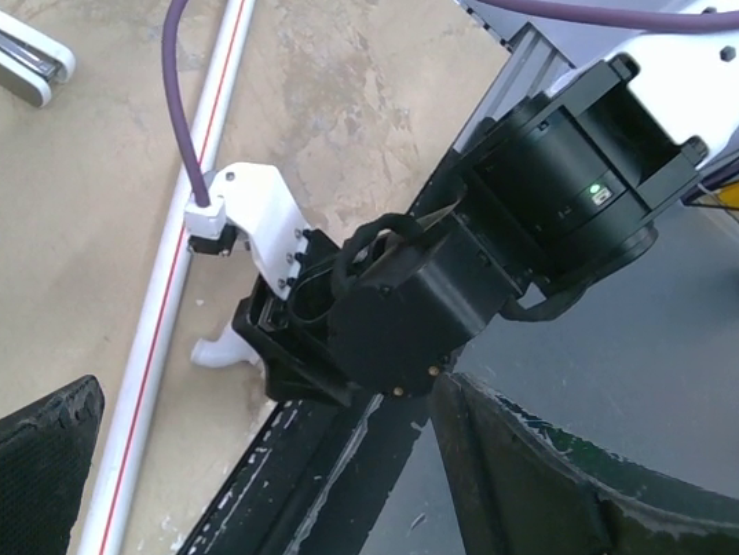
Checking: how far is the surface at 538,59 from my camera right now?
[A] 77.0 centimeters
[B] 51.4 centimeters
A
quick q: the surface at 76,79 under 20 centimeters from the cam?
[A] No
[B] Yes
A
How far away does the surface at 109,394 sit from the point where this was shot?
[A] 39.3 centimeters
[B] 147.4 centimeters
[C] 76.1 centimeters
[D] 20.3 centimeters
A
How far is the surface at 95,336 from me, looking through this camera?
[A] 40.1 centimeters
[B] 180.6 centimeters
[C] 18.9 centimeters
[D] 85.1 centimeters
A
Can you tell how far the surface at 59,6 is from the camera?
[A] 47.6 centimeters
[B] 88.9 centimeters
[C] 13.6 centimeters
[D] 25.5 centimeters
A
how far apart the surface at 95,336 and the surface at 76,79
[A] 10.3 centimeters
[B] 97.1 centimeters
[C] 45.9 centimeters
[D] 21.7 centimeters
D
